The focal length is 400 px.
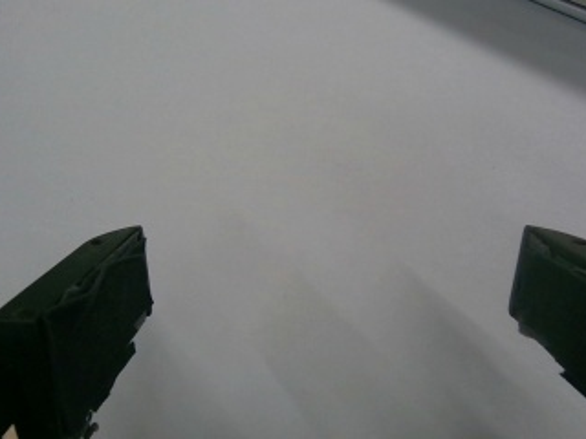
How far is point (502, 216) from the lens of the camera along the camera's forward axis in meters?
0.139

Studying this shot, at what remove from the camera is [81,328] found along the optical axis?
0.067 metres

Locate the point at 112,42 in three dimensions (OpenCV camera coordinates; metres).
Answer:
(-0.099, -0.097, 0.218)

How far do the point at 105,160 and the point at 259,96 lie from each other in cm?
7.4

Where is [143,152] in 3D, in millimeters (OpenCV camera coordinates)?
(-65, -29, 174)

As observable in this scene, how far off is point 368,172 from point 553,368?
0.285 feet

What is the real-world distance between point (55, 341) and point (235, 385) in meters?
0.072

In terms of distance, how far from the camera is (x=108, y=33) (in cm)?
22.3

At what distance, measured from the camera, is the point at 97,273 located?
0.072 metres

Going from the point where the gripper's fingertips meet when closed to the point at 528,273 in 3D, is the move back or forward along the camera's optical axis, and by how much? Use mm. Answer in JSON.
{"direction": "back", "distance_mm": 29}

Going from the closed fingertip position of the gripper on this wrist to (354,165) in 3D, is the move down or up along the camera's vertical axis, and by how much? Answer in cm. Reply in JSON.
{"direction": "up", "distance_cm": 2.8}

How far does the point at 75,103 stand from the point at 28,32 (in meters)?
0.081

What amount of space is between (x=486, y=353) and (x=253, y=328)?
0.235 ft

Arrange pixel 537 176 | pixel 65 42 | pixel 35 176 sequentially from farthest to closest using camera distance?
pixel 65 42, pixel 35 176, pixel 537 176

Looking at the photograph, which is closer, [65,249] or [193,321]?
[193,321]

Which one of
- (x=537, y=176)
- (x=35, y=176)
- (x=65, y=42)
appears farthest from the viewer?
(x=65, y=42)

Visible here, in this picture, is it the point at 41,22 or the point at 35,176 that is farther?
the point at 41,22

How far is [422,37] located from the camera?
0.189 metres

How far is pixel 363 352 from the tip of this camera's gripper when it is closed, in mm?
38

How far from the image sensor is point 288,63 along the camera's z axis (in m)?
0.192

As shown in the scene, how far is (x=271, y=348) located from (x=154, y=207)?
7.4 centimetres

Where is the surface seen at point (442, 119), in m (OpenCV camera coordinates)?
(0.061, -0.041, 0.163)

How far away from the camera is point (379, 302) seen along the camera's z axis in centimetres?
12.9

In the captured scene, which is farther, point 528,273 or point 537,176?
point 537,176

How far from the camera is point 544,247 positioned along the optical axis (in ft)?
0.260

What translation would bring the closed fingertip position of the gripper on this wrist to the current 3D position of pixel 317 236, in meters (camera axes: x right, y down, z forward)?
(0.000, 0.000, 0.031)

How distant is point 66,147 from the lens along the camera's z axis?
0.182 meters
